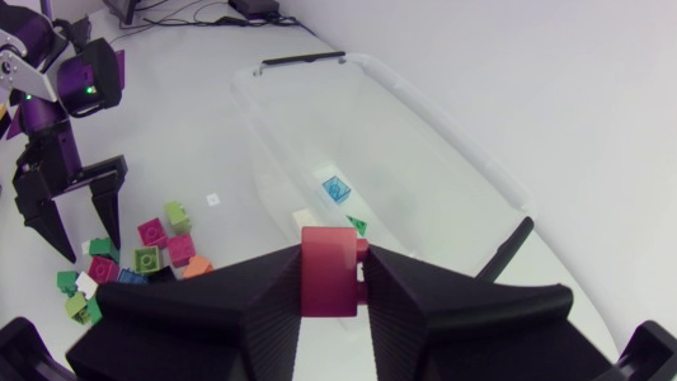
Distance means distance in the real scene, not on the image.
* **the point at (482, 113) distance from the point at (301, 104):** 36.9 cm.
* **measured distance the point at (202, 62) to the point at (217, 160):** 33.6 cm.
* **depth of the point at (363, 133):** 38.3 cm.
* **the point at (301, 104) depth value:** 33.5 cm.
